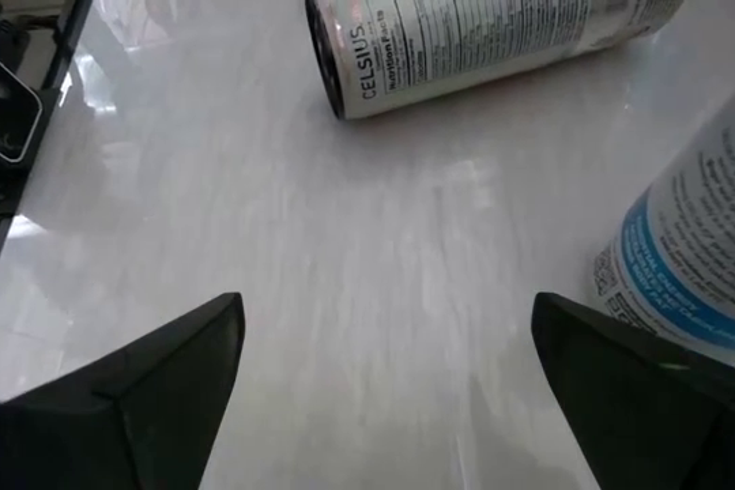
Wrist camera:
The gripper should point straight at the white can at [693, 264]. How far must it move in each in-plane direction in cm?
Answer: right 7.6cm, up 1.2cm
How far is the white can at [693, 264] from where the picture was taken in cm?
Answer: 11.0cm
